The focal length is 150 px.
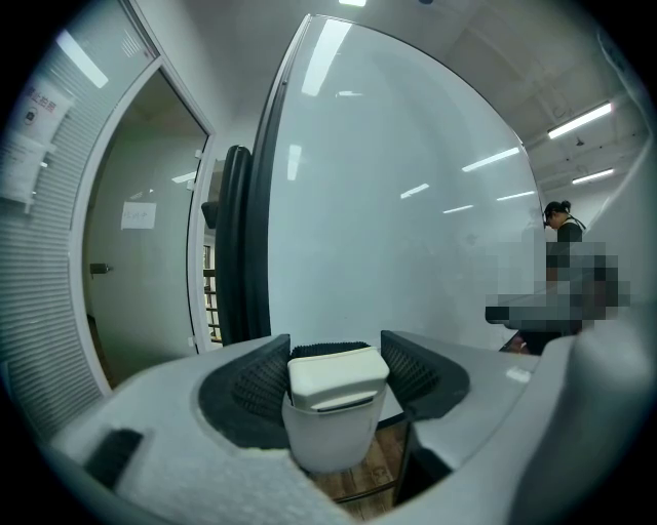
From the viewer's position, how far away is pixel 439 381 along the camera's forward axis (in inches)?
1.68

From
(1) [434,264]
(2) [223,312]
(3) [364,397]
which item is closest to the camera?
(3) [364,397]

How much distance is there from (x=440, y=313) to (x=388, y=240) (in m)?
0.120

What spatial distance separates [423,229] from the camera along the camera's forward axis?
0.156 metres

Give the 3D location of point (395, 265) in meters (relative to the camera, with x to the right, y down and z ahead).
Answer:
(0.065, 0.004, 0.148)

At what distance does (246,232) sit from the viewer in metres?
0.112

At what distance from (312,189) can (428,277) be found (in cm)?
15.4

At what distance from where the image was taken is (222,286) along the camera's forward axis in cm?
10.1

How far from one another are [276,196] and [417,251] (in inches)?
5.89

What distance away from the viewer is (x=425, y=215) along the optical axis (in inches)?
6.18

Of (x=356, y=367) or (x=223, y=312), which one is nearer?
(x=356, y=367)

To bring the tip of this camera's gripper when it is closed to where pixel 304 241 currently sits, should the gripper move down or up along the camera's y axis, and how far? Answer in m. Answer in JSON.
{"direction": "up", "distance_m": 0.070}

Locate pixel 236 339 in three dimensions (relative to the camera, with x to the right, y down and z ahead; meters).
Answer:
(-0.075, 0.063, 0.104)

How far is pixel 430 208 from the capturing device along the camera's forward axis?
0.522 ft

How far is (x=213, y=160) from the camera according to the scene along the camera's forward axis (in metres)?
1.201

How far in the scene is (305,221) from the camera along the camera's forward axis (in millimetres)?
127

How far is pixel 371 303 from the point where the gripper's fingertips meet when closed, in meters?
0.046

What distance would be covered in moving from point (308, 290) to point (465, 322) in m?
0.237

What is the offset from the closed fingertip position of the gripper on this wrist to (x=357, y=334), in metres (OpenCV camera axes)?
(0.018, 0.017, 0.029)

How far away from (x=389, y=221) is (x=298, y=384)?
149mm

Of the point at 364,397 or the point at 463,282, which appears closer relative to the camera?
the point at 364,397

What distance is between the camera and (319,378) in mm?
64

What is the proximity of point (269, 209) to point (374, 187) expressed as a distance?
0.332ft

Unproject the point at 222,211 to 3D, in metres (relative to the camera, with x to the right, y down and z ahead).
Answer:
(-0.082, -0.038, 0.101)

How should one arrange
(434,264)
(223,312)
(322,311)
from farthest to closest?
(434,264) → (322,311) → (223,312)

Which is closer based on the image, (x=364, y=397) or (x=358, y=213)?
(x=364, y=397)

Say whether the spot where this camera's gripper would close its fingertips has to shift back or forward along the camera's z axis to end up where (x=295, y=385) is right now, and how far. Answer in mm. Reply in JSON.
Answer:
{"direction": "back", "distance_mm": 49}
